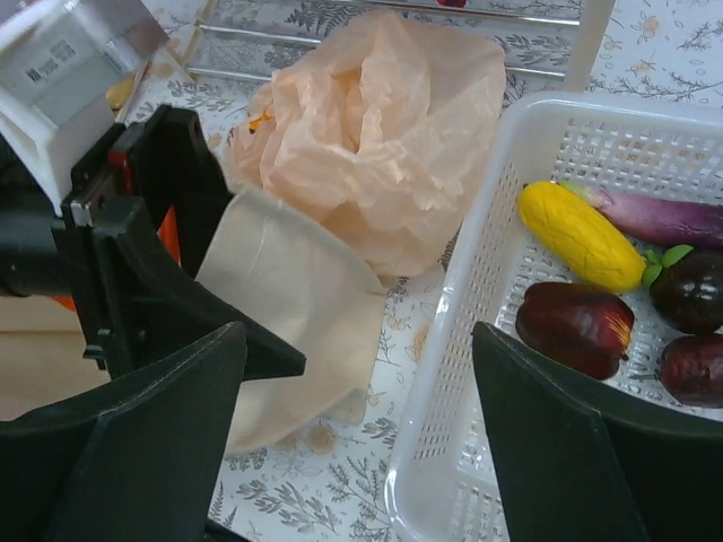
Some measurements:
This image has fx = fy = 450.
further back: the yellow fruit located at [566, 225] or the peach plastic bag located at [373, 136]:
yellow fruit
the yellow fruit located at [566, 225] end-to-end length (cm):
11.9
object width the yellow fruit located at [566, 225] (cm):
4.8
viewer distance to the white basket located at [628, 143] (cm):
33.9
